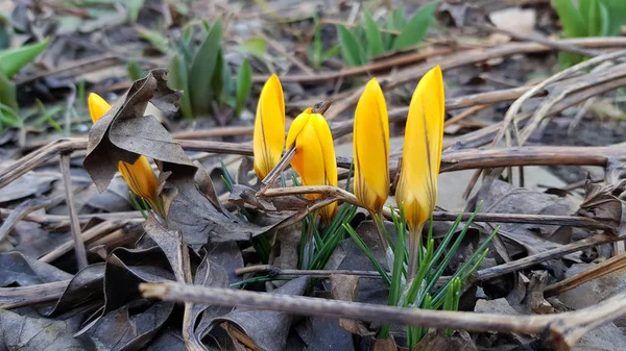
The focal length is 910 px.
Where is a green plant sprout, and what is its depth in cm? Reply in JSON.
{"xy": [426, 271], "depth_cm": 21.4}
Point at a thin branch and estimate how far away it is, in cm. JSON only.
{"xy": [441, 214], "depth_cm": 25.9}
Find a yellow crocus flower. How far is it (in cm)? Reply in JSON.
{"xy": [420, 157], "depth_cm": 21.1}
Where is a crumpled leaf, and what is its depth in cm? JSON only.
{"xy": [134, 130], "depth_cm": 24.7}
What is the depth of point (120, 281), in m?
0.239
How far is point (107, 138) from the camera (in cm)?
24.3
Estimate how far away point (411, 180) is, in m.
0.214
